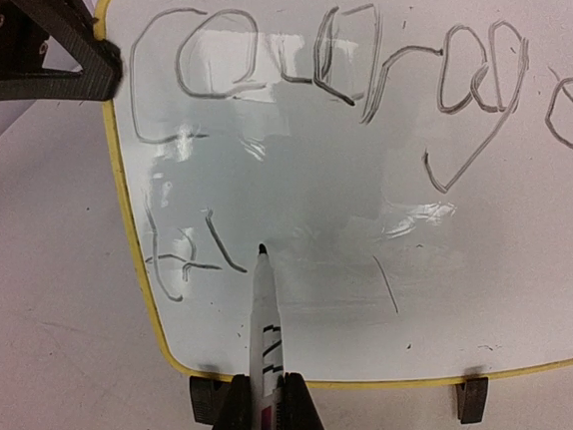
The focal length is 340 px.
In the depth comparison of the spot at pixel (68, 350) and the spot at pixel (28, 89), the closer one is the spot at pixel (28, 89).
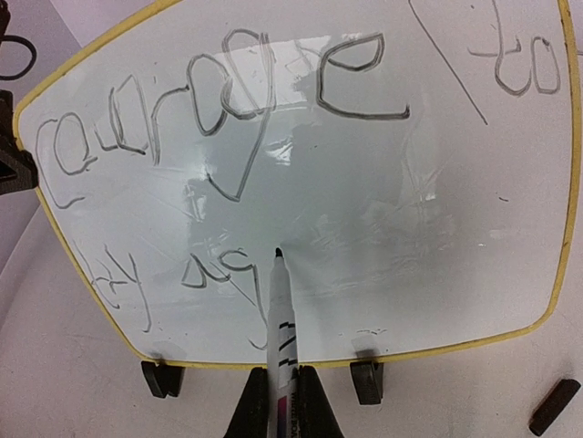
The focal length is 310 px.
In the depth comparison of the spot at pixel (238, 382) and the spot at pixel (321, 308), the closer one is the spot at pixel (321, 308).
